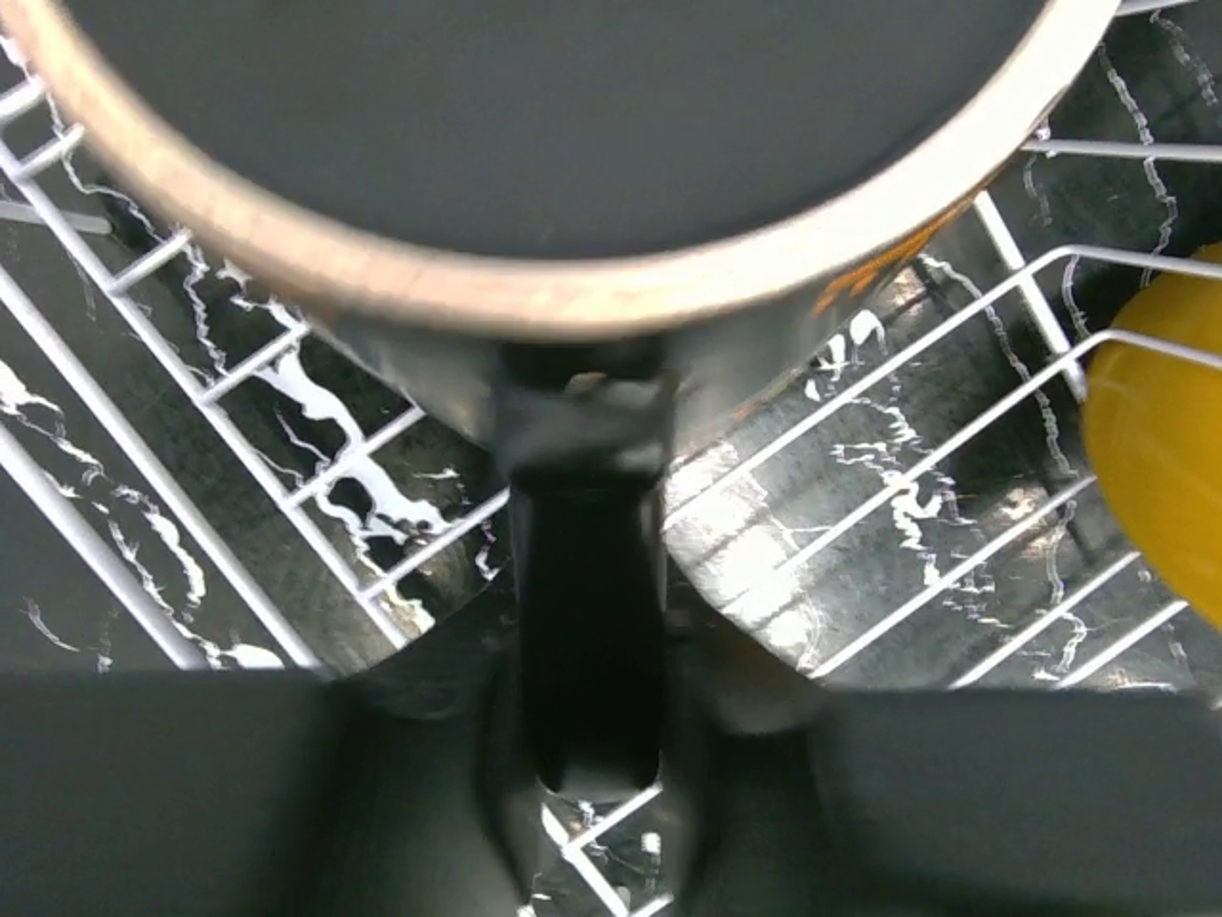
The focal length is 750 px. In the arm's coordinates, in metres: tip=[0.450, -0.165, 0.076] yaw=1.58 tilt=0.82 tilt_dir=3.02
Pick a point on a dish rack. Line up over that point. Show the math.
Dish rack: pixel (579, 830)
Going straight down, the gripper lands at: (574, 521)
Gap right in the image ≈ 0.003 m
Gap up in the image ≈ -0.093 m
Image right, in the arm's axes = (cos(yaw), sin(yaw)) = (cos(1.58), sin(1.58)) = (-0.009, 1.000)
Image up, in the arm's axes = (-sin(yaw), cos(yaw)) = (-1.000, -0.009)
Move = gap right × image right + gap up × image up = 0.003 × (-0.009, 1.000) + (-0.093) × (-1.000, -0.009) = (0.093, 0.004) m
Target = tip + move = (0.450, -0.165) + (0.093, 0.004) = (0.543, -0.161) m
Distance to move = √(0.093² + 0.004²) = 0.093 m
Already lined up (within 0.02 m)? 0.093 ≥ 0.02, so no
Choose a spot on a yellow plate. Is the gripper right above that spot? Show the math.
Yellow plate: pixel (1152, 409)
Going straight down, the gripper lands at: (574, 521)
Gap right in the image ≈ 0.136 m
Gap up in the image ≈ 0.033 m
Image right, in the arm's axes = (cos(yaw), sin(yaw)) = (cos(1.58), sin(1.58)) = (-0.009, 1.000)
Image up, in the arm's axes = (-sin(yaw), cos(yaw)) = (-1.000, -0.009)
Move = gap right × image right + gap up × image up = 0.136 × (-0.009, 1.000) + 0.033 × (-1.000, -0.009) = (-0.034, 0.136) m
Target = tip + move = (0.450, -0.165) + (-0.034, 0.136) = (0.416, -0.029) m
Distance to move = √((-0.034)² + 0.136²) = 0.140 m
Lined up (within 0.02 m)? 0.140 ≥ 0.02, so no
